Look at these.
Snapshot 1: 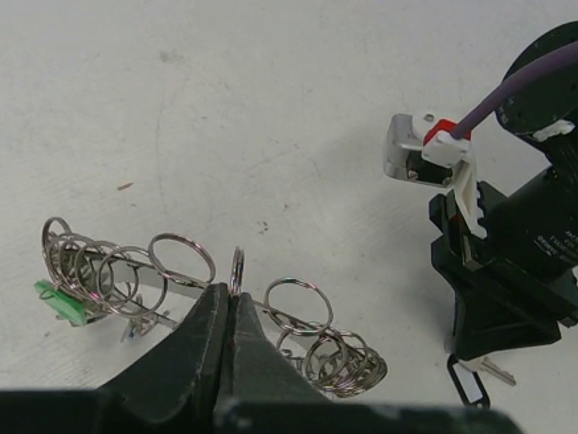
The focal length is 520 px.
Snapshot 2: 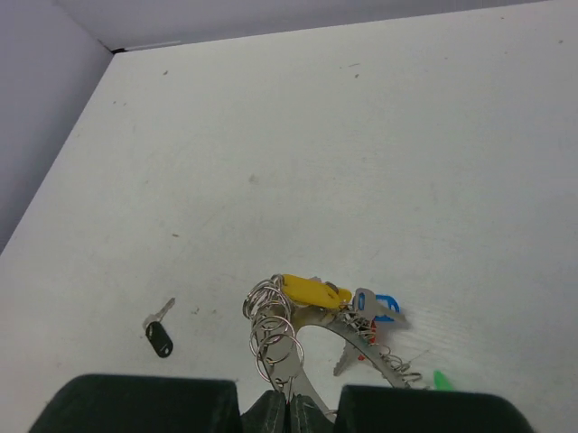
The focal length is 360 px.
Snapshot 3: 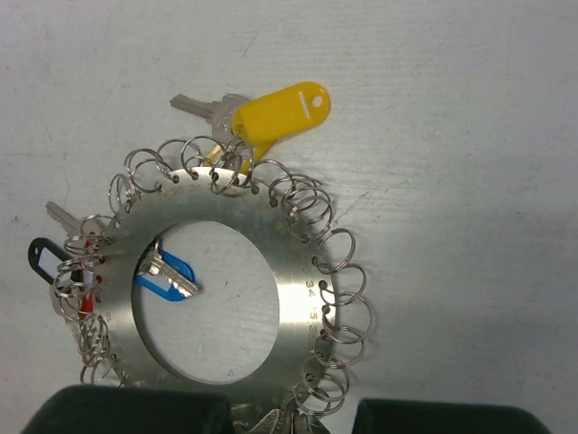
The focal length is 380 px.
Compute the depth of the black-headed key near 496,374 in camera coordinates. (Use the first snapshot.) Close to 40.9 cm.
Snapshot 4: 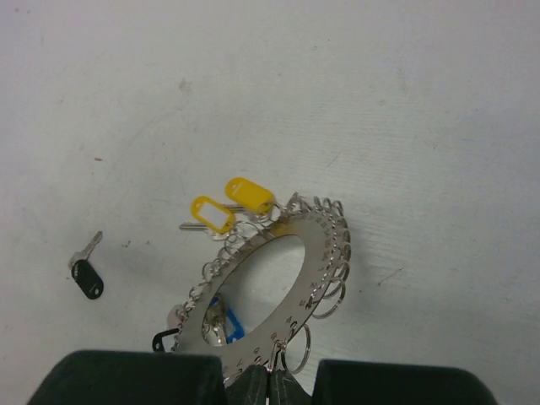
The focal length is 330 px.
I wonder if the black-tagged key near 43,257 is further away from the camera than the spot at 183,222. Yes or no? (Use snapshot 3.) Yes
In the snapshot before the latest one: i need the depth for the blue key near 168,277 Close to 19.6 cm.
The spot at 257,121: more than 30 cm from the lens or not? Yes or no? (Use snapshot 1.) Yes
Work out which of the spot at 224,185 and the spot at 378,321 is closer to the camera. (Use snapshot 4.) The closer one is the spot at 378,321.
